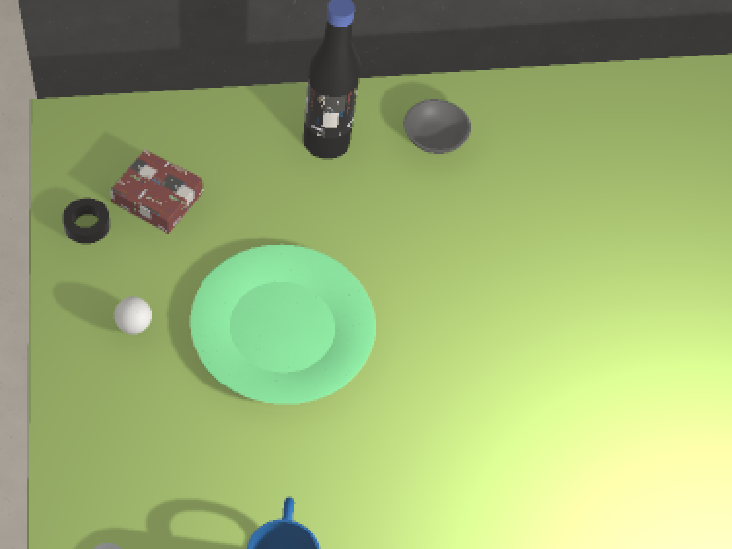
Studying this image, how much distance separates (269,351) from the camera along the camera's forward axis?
4.583 feet

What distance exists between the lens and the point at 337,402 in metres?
1.376

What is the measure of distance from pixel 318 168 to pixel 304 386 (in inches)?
12.25

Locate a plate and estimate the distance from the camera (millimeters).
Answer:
(283,324), 1418 millimeters

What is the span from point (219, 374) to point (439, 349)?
9.84 inches

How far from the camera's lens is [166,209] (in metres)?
1.461

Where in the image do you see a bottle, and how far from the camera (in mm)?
(331, 84), 1444 mm

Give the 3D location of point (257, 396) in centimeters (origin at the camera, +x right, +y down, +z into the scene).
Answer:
(-11.7, 13.2, 135.3)

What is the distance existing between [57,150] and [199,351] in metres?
0.349

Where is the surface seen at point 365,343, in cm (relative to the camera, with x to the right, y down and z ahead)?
(-0.2, 7.7, 140.4)

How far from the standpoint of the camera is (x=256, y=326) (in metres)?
1.413

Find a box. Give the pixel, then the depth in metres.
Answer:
[156, 191], 1.474 metres

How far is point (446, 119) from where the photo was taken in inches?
62.96

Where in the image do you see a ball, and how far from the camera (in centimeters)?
[133, 314], 136.3 centimeters

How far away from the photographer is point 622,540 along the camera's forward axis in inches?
52.13

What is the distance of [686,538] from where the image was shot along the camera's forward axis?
4.374ft

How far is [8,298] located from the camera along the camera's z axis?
2.134 m
